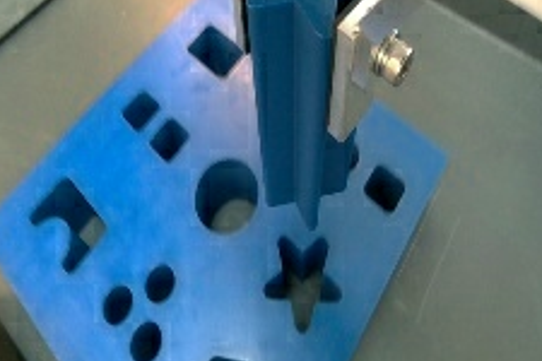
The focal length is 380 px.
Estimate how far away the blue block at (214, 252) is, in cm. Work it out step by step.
True size ≈ 23.0 cm
Endpoints: (61, 142), (352, 352)
Size in pixels = √((352 - 61)² + (352 - 142)²) = 359 px
Depth = focal length × true size / size in pixels = 380 × 23.0 / 359 = 24.3 cm
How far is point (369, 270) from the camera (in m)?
0.230
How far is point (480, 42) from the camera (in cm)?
36.3
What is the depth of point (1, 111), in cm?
35.3
